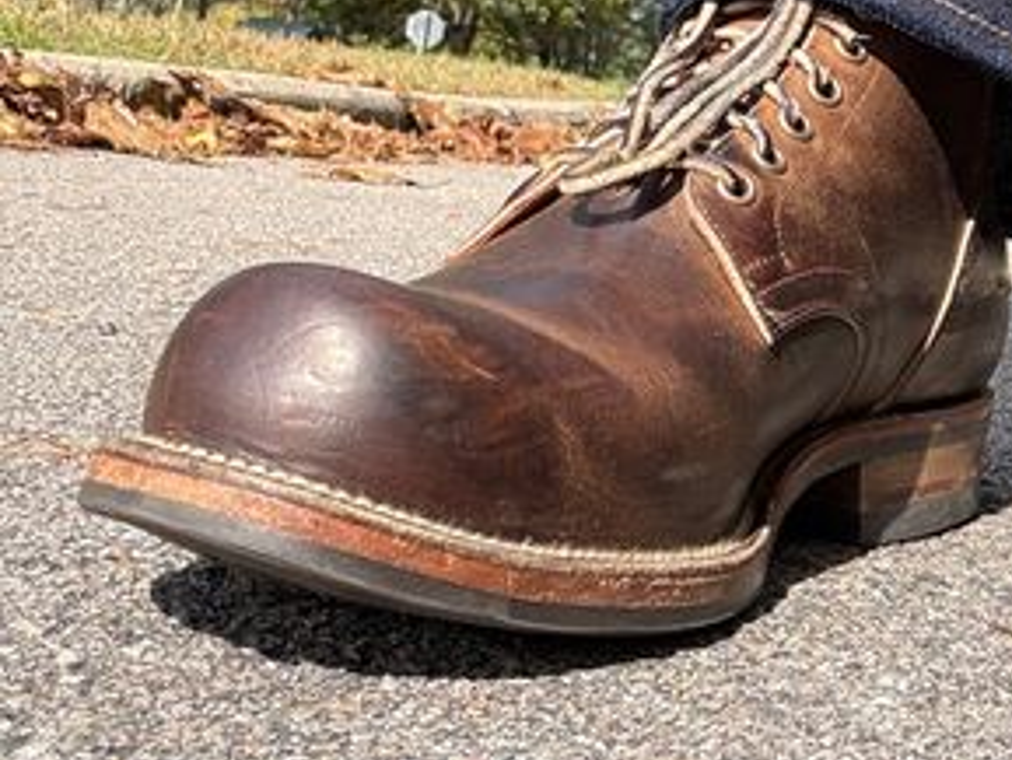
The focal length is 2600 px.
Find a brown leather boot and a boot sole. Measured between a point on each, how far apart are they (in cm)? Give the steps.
Brown leather boot: at (621, 355), depth ≈ 69.5 cm
Boot sole: at (544, 579), depth ≈ 66.1 cm
Gap across the image ≈ 5.7 cm
Depth gap = 69.5 - 66.1 = 3.4 cm
Total distance = sqrt(gap across the image^2 + depth gap^2) = sqrt(5.7^2 + 3.4^2) = 6.6 cm
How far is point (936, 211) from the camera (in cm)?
81.3
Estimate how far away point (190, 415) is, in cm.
64.4
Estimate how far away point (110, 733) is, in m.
0.603
